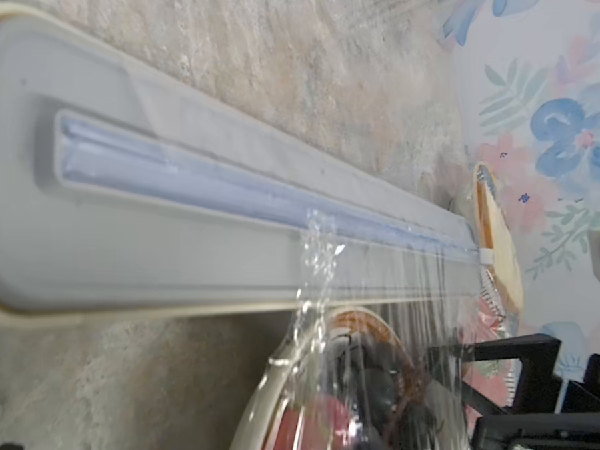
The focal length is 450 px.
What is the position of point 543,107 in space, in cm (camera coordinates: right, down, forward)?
(33.5, -16.1, 74.3)

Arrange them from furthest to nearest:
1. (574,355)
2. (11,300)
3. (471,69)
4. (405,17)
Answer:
(471,69) → (574,355) → (405,17) → (11,300)

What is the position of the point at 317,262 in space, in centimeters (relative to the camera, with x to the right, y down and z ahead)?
(0.4, 1.1, 14.6)

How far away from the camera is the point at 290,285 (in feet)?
0.43

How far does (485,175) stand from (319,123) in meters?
0.36

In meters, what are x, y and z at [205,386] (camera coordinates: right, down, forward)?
(-0.039, 0.060, 0.177)

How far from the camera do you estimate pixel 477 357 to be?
1.057 feet

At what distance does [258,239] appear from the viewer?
0.384 feet

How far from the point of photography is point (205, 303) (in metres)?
0.10

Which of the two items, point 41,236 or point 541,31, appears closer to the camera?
point 41,236

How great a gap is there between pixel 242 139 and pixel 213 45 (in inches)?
4.63

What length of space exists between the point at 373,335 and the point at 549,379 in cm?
16.2

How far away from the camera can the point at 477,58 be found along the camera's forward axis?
775 millimetres

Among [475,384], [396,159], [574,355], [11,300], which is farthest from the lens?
[574,355]

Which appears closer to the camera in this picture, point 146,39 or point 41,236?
point 41,236

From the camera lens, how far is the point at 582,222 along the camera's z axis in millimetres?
726

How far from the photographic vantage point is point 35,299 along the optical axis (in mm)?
63

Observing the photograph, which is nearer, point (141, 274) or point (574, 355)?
point (141, 274)

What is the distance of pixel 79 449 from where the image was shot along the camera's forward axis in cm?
12.6

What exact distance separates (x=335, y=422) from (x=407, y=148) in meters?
0.34

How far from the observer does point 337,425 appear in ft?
0.59

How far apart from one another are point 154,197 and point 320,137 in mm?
231
